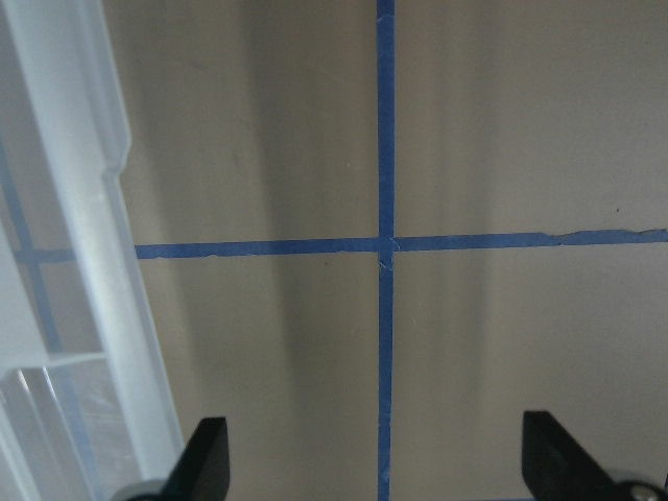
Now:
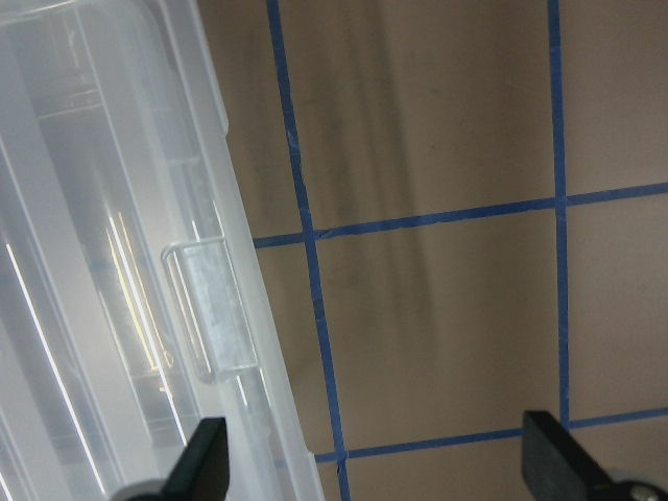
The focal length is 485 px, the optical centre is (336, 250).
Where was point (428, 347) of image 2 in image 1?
[206, 407]
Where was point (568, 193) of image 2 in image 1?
[397, 234]
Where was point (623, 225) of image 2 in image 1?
[473, 284]
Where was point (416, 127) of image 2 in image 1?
[174, 119]
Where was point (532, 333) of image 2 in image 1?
[344, 403]
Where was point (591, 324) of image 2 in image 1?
[422, 399]
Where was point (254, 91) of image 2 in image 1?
out of view
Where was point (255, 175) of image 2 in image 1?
out of view
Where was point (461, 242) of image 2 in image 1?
[246, 284]
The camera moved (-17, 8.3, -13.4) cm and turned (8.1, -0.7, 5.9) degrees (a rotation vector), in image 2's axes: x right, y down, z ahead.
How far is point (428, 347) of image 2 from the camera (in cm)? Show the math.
Same point in image 1: (206, 407)
Lens distortion: small
With the camera's turn undone = (206, 407) rotated by (-8.1, 0.7, -5.9) degrees = (226, 500)
Shift in x = 226 - 428 = -202 px
Pixels from centre = 226 - 336 = -110 px
Depth = (focal length × move right - pixels from centre × move ahead) / shift = (485 × (-17) - (-110) × (-13.4)) / (-202) = (-8245 - 1474) / (-202) = -9719 / (-202) = 48.1 cm
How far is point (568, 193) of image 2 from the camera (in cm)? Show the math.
Same point in image 1: (397, 234)
Lens distortion: small
With the camera's turn undone = (397, 234) rotated by (-8.1, 0.7, -5.9) degrees = (405, 296)
Shift in x = 405 - 568 = -163 px
Pixels from centre = 405 - 336 = 69 px
Depth = (focal length × move right - pixels from centre × move ahead) / shift = (485 × (-17) - 69 × (-13.4)) / (-163) = (-8245 - (-924.6)) / (-163) = -7320.4 / (-163) = 44.9 cm
